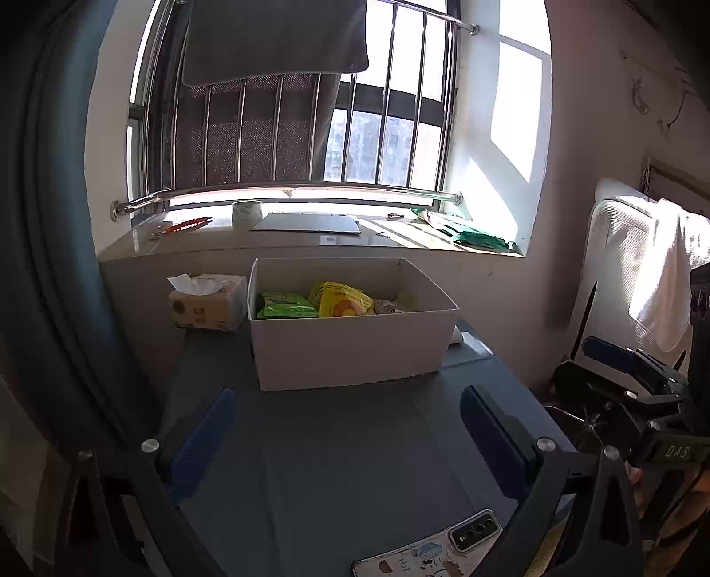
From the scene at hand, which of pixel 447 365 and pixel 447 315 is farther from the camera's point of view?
pixel 447 365

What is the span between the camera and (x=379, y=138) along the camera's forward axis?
0.86 metres

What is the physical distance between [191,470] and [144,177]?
105.5cm

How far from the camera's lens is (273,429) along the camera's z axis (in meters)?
0.31

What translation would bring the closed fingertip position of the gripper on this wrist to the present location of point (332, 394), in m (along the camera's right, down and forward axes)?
(-0.024, 0.089, 0.243)

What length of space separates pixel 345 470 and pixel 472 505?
6.20 inches

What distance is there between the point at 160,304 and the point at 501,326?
1016 mm

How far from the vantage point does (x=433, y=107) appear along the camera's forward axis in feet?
2.88

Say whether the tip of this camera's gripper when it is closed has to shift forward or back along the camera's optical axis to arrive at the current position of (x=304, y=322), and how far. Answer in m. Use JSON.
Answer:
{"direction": "forward", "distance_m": 0.184}

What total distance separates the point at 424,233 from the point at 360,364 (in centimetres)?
53.4

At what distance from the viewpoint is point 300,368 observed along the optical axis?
350 millimetres

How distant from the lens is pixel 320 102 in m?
0.75

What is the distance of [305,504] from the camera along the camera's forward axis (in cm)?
22.7

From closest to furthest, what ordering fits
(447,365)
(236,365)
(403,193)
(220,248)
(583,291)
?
(236,365)
(447,365)
(220,248)
(583,291)
(403,193)

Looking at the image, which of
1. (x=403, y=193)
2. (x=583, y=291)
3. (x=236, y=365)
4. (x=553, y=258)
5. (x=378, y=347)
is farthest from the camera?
(x=403, y=193)

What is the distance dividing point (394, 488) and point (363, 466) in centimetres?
4.5

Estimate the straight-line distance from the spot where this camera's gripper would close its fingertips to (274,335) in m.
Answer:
0.20

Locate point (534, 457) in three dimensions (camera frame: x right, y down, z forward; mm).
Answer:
(59, 48, 62)

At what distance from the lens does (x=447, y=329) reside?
38.4 centimetres

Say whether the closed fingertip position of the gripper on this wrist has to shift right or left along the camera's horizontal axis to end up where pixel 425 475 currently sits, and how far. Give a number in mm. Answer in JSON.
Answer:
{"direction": "right", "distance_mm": 90}

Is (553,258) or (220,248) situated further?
(553,258)

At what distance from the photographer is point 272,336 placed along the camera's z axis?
1.029ft

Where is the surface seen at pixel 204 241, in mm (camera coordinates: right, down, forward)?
(-336, -153, 559)

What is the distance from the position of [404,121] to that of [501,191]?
0.45m

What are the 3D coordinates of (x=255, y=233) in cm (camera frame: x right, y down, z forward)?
(-23.1, -18.2, 62.7)

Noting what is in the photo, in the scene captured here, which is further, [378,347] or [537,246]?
[537,246]

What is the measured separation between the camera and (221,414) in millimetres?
97
